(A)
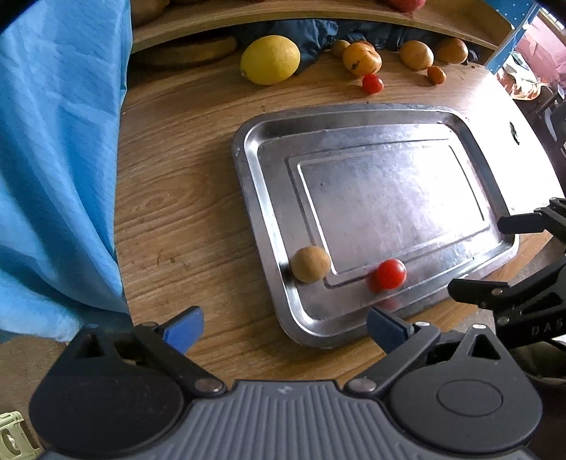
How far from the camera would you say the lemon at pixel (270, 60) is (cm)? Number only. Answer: 20.5
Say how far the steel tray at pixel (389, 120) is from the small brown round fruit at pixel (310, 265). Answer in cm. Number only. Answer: 18.3
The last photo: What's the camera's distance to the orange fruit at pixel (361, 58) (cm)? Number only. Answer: 23.1
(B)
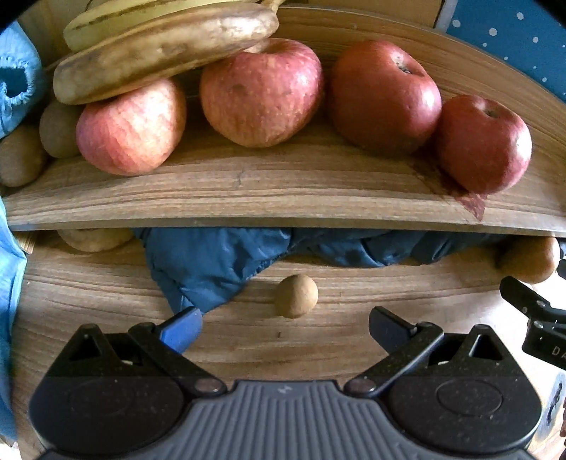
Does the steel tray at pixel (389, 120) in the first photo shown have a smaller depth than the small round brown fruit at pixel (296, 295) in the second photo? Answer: no
